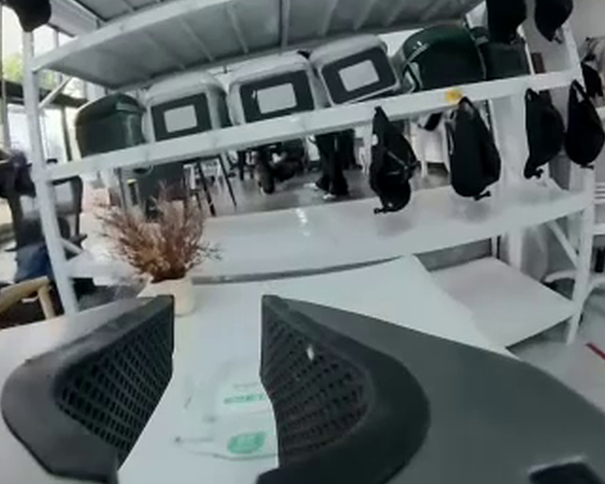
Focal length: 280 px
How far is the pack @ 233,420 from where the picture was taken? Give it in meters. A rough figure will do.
0.30
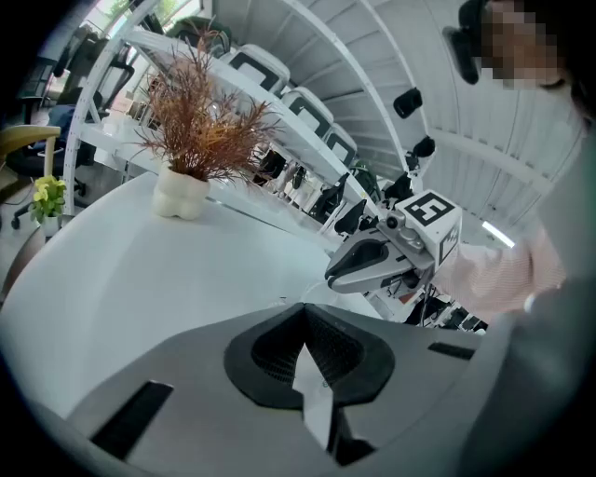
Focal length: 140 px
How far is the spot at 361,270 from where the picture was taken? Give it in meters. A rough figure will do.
0.16
